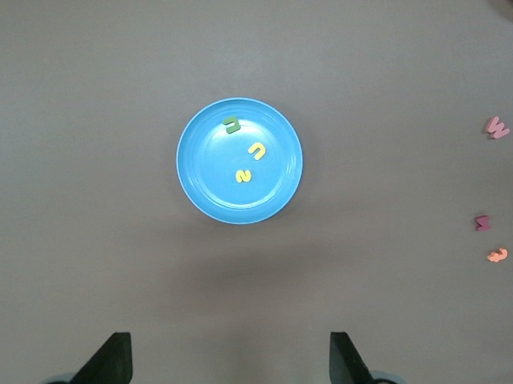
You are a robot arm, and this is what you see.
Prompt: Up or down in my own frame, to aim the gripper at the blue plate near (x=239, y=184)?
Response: up

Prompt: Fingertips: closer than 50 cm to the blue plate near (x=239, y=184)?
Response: yes

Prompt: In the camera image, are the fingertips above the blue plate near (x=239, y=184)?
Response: no

